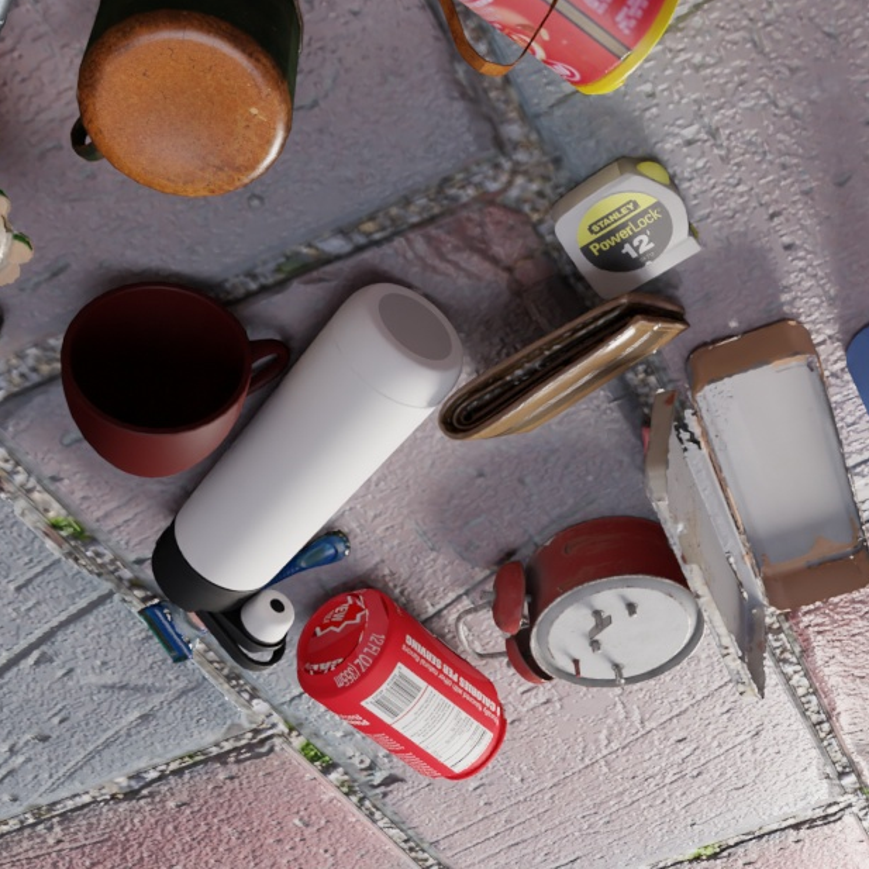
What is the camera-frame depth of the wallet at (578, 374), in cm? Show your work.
Opposite edges: (447, 436), (677, 302)
Real size across the view: about 13.7 cm
Apparent size = sqrt((677 - 447)^2 + (436 - 302)^2) = 266 px
Focal length: about 1290 px
Distance = focal length * real size / apparent size = 1290 * 13.7 / 266 = 66.4 cm
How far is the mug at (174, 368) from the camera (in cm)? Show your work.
Opposite edges: (216, 300), (90, 446)
Real size across the view: about 9.7 cm
Apparent size = sqrt((216 - 90)^2 + (446 - 300)^2) = 193 px
Distance = focal length * real size / apparent size = 1290 * 9.7 / 193 = 64.8 cm
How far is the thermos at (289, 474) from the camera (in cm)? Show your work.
Opposite edges: (419, 293), (204, 626)
Real size across the view: about 21.1 cm
Apparent size = sqrt((419 - 204)^2 + (626 - 293)^2) = 396 px
Distance = focal length * real size / apparent size = 1290 * 21.1 / 396 = 68.7 cm
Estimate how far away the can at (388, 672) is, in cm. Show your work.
Opposite edges: (311, 615), (489, 762)
Real size across the view: about 14.6 cm
Apparent size = sqrt((489 - 311)^2 + (762 - 615)^2) = 231 px
Distance = focal length * real size / apparent size = 1290 * 14.6 / 231 = 81.5 cm
